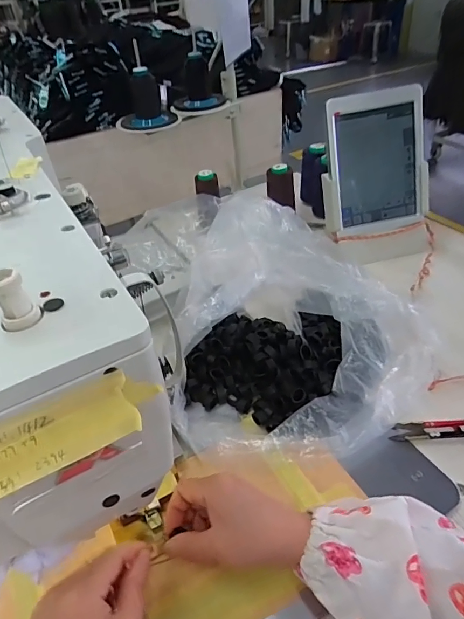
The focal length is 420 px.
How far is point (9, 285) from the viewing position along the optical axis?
0.20m

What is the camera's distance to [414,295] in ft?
1.97

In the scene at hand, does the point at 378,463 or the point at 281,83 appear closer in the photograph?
the point at 378,463

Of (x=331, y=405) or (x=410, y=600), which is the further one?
(x=331, y=405)

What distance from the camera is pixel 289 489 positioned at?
401 millimetres

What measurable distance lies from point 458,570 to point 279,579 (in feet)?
0.43

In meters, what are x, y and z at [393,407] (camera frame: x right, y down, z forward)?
(0.167, 0.102, 0.431)

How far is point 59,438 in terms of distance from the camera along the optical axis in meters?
0.21

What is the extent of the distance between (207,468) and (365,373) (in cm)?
19.4

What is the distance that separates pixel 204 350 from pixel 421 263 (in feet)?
1.26

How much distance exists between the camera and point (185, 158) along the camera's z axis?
104.7 centimetres

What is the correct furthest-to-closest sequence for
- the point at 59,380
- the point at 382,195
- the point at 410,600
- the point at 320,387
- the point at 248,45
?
the point at 248,45
the point at 382,195
the point at 320,387
the point at 410,600
the point at 59,380

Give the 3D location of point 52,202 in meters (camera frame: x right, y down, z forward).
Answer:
(-0.149, -0.088, 0.344)

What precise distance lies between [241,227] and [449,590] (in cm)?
40.7

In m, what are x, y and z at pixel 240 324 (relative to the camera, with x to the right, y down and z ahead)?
(0.011, 0.020, 0.548)

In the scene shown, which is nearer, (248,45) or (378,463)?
(378,463)

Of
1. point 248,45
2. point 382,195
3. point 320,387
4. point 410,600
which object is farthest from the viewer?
point 248,45

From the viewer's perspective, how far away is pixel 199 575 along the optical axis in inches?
13.47

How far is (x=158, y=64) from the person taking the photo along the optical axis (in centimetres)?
125.2

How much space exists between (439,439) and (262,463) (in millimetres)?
180

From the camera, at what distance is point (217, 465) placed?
420mm

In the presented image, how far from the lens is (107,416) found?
0.21m

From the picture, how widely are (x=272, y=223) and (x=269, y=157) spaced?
0.75m
